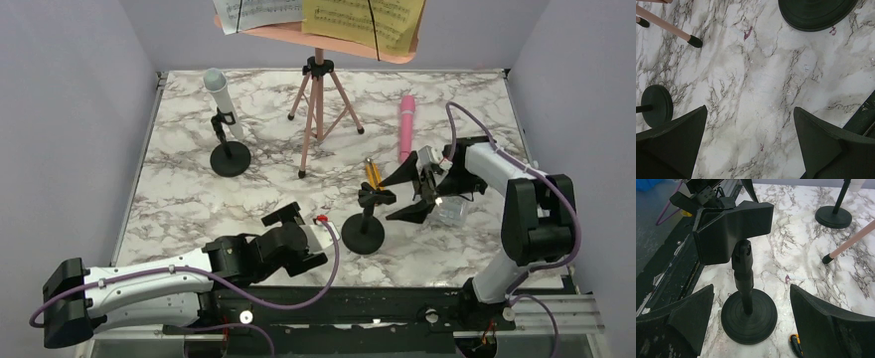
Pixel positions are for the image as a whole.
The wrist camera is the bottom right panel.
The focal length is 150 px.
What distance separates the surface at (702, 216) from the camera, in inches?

Close to 4 inches.

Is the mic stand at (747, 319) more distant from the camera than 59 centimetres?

Nope

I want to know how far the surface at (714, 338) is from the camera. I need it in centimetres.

Looks like 27 centimetres.

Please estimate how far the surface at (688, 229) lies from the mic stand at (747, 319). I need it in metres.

0.35 metres or so.

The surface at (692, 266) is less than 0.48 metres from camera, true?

Yep

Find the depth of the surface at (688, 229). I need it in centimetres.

The depth is 46 centimetres.

